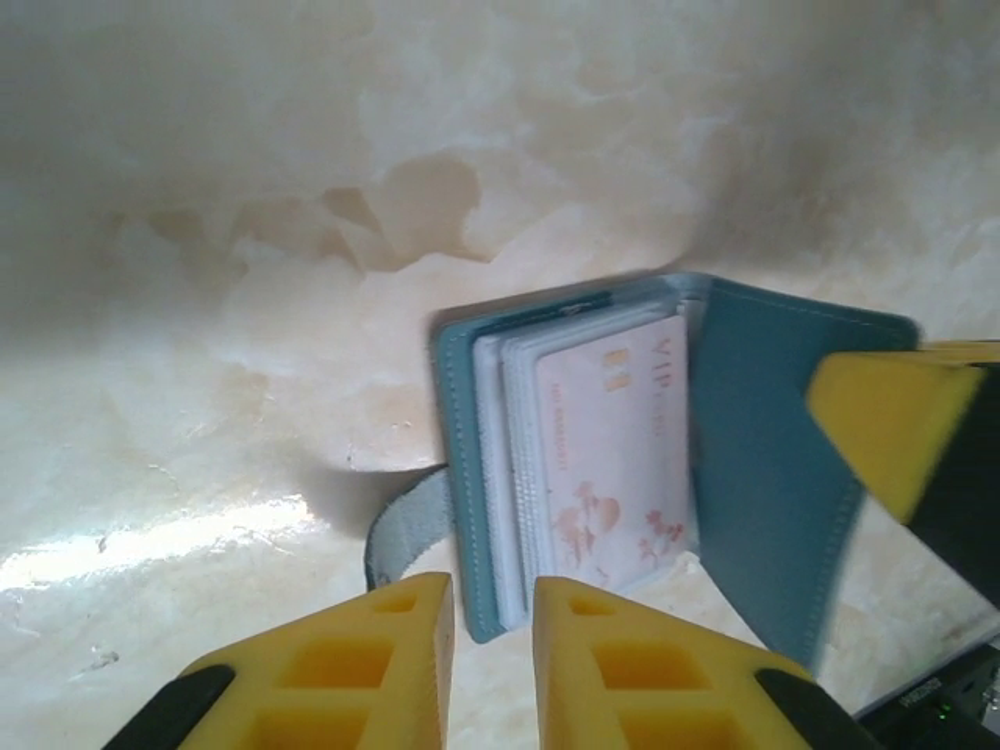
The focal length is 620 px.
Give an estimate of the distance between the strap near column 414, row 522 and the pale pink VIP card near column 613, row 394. roughly 7 cm
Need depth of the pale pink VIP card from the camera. roughly 18 cm
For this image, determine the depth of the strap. roughly 17 cm
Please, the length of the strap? roughly 3 cm
